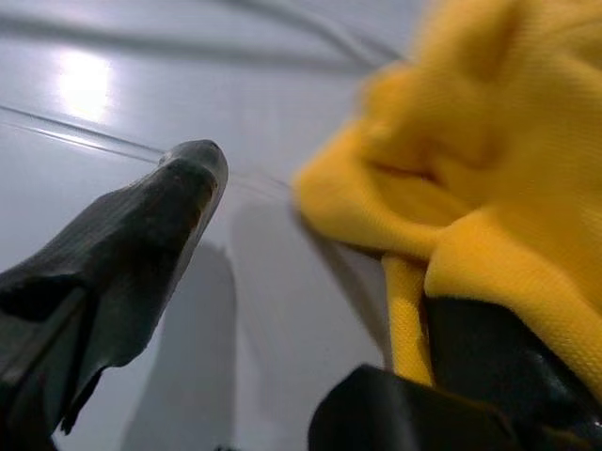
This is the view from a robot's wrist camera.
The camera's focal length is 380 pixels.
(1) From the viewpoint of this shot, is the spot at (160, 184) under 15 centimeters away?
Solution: Yep.
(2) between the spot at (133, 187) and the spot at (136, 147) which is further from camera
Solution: The spot at (136, 147).
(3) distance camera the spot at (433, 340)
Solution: Approx. 7.1 centimeters.
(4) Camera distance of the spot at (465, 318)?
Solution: Approx. 6.6 centimeters.
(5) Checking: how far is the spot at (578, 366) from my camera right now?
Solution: Approx. 5.4 centimeters.
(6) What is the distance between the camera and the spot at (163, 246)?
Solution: Approx. 6.1 centimeters.
